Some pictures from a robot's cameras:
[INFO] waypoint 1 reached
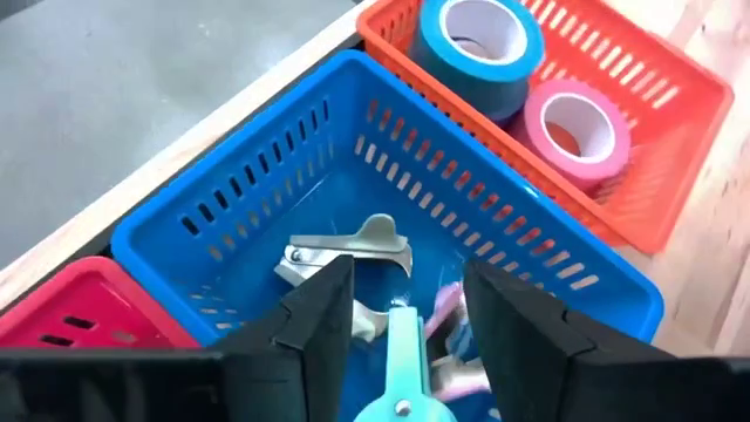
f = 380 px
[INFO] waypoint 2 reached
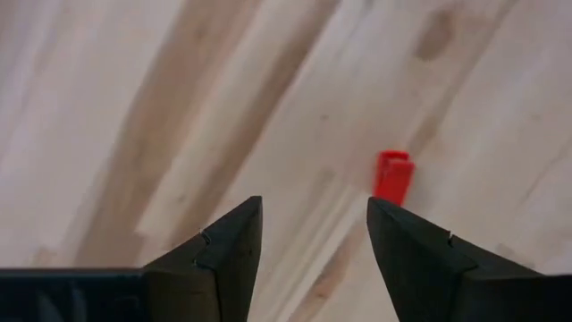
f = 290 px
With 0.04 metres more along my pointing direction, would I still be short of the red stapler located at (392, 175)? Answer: yes
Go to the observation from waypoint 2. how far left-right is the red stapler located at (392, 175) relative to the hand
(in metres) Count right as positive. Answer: 0.056
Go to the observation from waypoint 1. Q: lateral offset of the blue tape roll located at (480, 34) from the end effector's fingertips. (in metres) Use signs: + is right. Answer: 0.041
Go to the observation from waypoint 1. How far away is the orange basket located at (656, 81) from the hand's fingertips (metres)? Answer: 0.192
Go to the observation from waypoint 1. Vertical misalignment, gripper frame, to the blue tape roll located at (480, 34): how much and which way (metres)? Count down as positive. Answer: -0.076
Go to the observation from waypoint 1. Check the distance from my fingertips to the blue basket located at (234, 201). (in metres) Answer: 0.079
